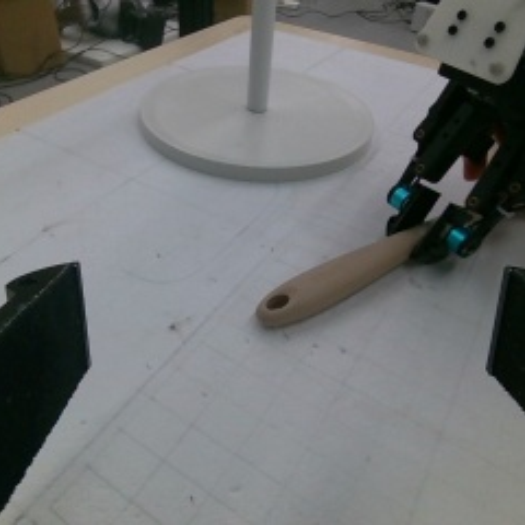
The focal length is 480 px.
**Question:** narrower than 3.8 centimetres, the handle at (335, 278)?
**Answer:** yes

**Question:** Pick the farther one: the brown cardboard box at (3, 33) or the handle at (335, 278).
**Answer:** brown cardboard box

